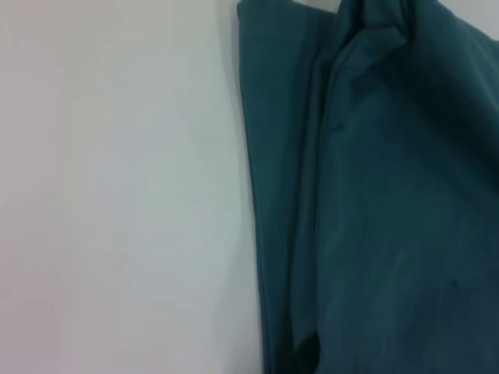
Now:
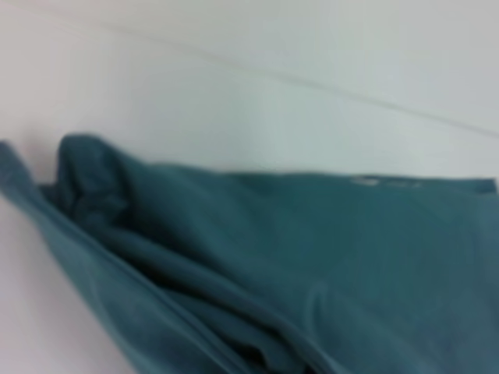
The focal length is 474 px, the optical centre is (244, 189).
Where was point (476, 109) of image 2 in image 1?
out of view
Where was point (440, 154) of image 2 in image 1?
out of view
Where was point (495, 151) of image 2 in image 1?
out of view
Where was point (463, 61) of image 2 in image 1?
out of view
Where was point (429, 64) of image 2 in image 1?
out of view
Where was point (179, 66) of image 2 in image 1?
out of view
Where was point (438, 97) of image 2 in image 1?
out of view
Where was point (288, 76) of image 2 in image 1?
out of view
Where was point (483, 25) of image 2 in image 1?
out of view
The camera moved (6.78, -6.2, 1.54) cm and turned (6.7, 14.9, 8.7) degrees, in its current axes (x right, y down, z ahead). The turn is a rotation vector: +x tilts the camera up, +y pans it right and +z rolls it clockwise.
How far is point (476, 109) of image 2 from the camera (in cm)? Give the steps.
In image 1: out of view, so can't triangulate
Estimated depth ~ 62.1 cm
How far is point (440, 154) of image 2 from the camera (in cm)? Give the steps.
In image 1: out of view, so can't triangulate
Estimated depth ~ 51.5 cm
